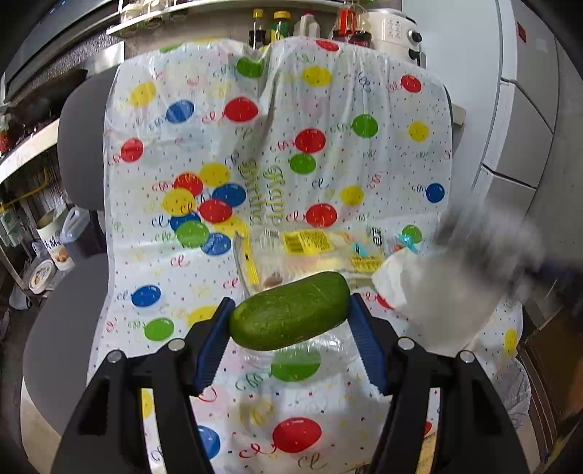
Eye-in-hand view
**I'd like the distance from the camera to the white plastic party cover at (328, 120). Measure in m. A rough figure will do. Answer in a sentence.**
The distance between the lens and the white plastic party cover at (328, 120) is 0.32 m.

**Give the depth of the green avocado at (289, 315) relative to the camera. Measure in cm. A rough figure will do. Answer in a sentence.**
The green avocado at (289, 315) sits 10 cm from the camera.

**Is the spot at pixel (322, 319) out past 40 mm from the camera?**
yes

